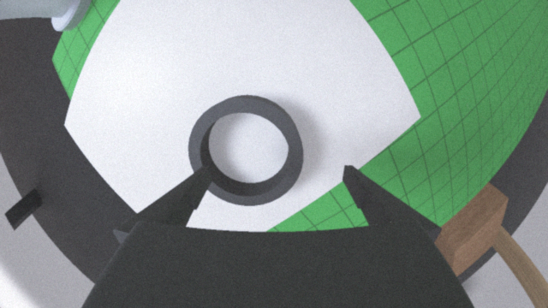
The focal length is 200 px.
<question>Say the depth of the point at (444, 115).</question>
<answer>16.2 centimetres</answer>
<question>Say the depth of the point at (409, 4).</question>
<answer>11.9 centimetres</answer>
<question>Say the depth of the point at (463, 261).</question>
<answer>57.8 centimetres</answer>
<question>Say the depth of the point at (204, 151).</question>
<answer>17.1 centimetres</answer>
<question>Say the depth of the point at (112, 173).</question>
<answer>19.8 centimetres</answer>
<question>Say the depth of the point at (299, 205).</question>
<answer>20.7 centimetres</answer>
